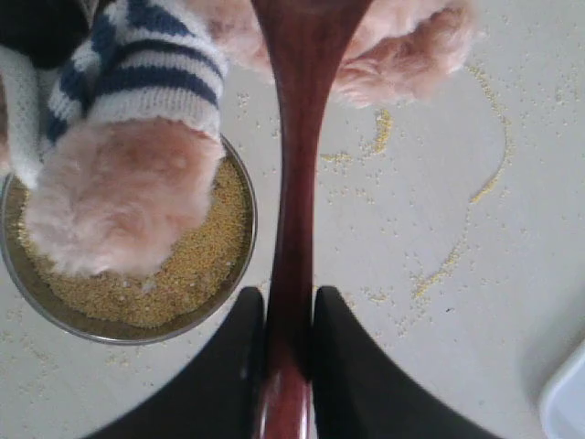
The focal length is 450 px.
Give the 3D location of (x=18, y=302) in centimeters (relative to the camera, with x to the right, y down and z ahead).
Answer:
(-18.3, 6.9, 30.7)

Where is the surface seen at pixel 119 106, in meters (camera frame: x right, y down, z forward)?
(-0.051, -0.028, 0.137)

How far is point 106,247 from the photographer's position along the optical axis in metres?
0.123

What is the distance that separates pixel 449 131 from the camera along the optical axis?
32.4 cm

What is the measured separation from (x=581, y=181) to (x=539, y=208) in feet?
0.121

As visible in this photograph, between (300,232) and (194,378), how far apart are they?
44 millimetres

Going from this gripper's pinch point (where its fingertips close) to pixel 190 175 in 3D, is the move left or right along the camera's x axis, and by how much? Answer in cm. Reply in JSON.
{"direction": "left", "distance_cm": 2.9}

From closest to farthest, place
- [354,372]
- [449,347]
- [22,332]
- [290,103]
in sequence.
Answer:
[354,372] < [290,103] < [22,332] < [449,347]

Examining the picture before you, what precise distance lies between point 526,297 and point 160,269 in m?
0.263

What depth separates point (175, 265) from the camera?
0.272 meters

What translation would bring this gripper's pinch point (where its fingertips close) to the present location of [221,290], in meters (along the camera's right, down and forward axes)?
(-0.040, 0.021, 0.146)

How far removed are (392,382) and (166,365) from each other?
278 millimetres

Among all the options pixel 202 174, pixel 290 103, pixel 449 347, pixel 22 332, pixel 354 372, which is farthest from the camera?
pixel 449 347

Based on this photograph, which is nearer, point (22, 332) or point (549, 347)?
point (22, 332)

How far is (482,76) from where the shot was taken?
0.323m

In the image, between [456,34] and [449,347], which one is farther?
[449,347]

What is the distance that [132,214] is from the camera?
0.409 feet

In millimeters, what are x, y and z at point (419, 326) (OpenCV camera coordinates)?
(95, 93, 332)

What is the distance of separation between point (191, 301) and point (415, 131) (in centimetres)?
19.2

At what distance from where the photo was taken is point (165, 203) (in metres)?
0.130

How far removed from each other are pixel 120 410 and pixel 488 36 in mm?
369

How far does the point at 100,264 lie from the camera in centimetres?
12.5

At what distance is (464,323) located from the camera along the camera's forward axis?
33.5 cm

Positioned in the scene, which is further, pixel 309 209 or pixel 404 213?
pixel 404 213

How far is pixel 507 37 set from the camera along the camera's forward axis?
323 mm

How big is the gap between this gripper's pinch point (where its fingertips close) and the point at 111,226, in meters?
0.054

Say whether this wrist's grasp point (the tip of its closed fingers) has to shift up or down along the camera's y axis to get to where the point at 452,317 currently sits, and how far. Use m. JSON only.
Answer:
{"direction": "down", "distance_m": 0.054}
